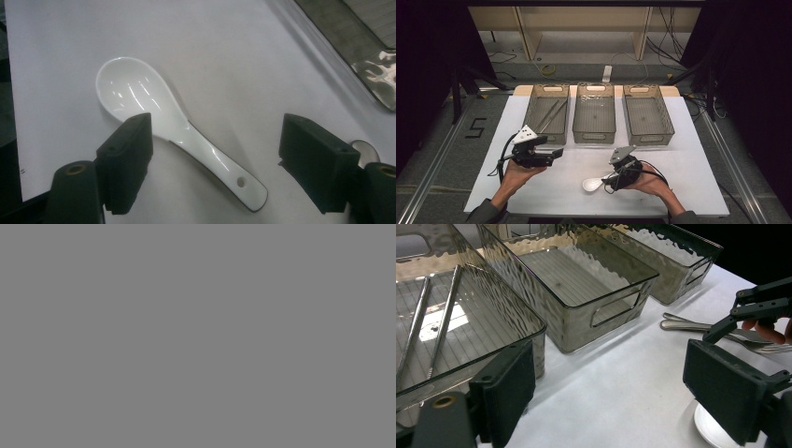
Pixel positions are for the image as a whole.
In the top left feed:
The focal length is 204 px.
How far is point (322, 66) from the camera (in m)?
0.166
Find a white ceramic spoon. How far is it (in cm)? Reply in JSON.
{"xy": [173, 126], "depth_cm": 14.0}
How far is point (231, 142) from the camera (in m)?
0.140
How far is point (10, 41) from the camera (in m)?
0.172
